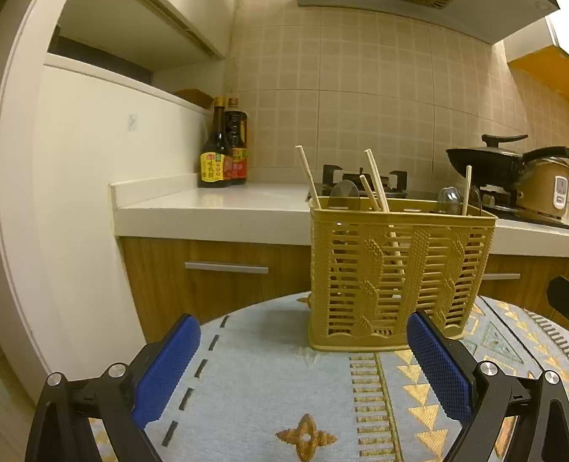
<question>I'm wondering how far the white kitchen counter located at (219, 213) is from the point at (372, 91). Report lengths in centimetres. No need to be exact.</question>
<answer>approx. 78 centimetres</answer>
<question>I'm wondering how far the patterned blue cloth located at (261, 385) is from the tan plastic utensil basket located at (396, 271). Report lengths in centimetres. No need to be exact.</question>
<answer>approx. 16 centimetres</answer>
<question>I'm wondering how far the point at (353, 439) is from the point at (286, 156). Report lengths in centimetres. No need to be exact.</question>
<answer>approx. 89 centimetres</answer>
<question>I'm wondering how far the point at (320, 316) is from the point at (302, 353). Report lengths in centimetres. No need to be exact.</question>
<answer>approx. 5 centimetres</answer>
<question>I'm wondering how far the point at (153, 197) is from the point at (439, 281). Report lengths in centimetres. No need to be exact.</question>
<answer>approx. 54 centimetres</answer>
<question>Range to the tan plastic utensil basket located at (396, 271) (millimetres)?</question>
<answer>approx. 210 millimetres</answer>
